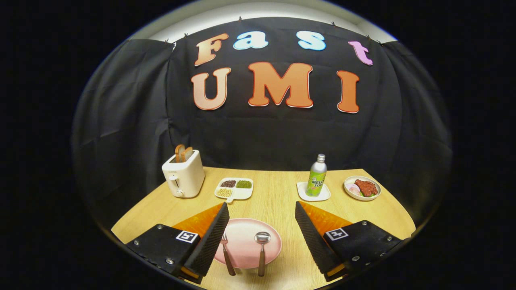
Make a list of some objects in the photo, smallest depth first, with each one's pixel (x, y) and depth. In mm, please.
1. spoon: [262, 238], 278 mm
2. red meat piece: [368, 188], 402 mm
3. white toaster: [186, 179], 420 mm
4. green bottle: [318, 170], 421 mm
5. white divided tray: [237, 193], 488 mm
6. bread slice: [179, 148], 488 mm
7. bread slice: [187, 152], 492 mm
8. orange letter: [296, 78], 583 mm
9. orange letter: [348, 103], 583 mm
10. orange letter: [200, 100], 714 mm

